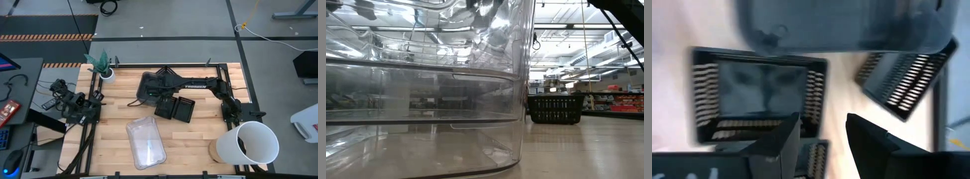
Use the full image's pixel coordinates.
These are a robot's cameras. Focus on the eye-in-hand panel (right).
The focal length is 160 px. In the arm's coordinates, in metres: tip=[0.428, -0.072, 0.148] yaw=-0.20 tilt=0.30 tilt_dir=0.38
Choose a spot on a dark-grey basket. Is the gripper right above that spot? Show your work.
Dark-grey basket: at (845, 25)
Going straight down, the gripper lands at: (792, 83)
Offset right in the picture ≈ 0.085 m
Offset up in the picture ≈ 0.090 m
Picture right, in the arm's axes = (cos(yaw), sin(yaw)) = (cos(-0.20), sin(-0.20)) = (0.980, -0.199)
Picture up, in the arm's axes = (-sin(yaw), cos(yaw)) = (0.199, 0.980)
Move = offset right · picture right + offset up · picture up = 0.085 · (0.980, -0.199) + 0.090 · (0.199, 0.980) = (0.101, 0.071) m
New position = tip + move = (0.428, -0.072) + (0.101, 0.071) = (0.529, -0.001) m
Distance to move = √(0.101² + 0.071²) = 0.123 m
Lined up (within 0.02 m)? 0.123 ≥ 0.02, so no
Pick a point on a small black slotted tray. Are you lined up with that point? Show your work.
Small black slotted tray: at (759, 97)
Going straight down, the gripper lands at: (792, 83)
Offset right in the picture ≈ -0.050 m
Offset up in the picture ≈ -0.019 m
Picture right, in the arm's axes = (cos(yaw), sin(yaw)) = (cos(-0.20), sin(-0.20)) = (0.980, -0.199)
Picture up, in the arm's axes = (-sin(yaw), cos(yaw)) = (0.199, 0.980)
Move = offset right · picture right + offset up · picture up = -0.050 · (0.980, -0.199) + (-0.019) · (0.199, 0.980) = (-0.053, -0.009) m
New position = tip + move = (0.428, -0.072) + (-0.053, -0.009) = (0.375, -0.081) m
Distance to move = √((-0.053)² + (-0.009)²) = 0.054 m
Lined up (within 0.02 m)? 0.054 ≥ 0.02, so no
